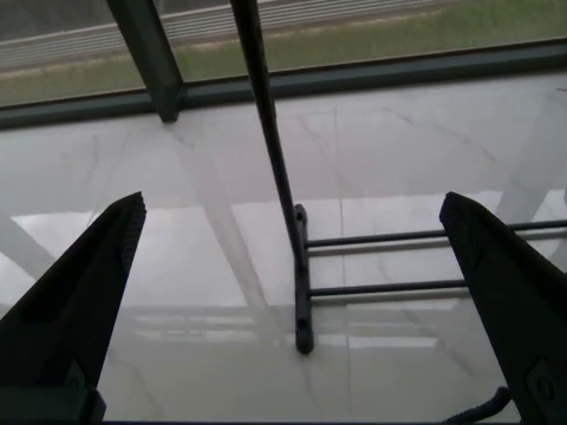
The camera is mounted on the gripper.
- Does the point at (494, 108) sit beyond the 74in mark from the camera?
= No
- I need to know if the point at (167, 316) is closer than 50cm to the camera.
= No
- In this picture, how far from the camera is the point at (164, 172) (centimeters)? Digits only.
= 136.0
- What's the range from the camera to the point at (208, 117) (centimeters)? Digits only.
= 152.0
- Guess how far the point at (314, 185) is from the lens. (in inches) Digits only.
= 49.4
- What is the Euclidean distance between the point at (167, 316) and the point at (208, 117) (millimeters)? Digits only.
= 830
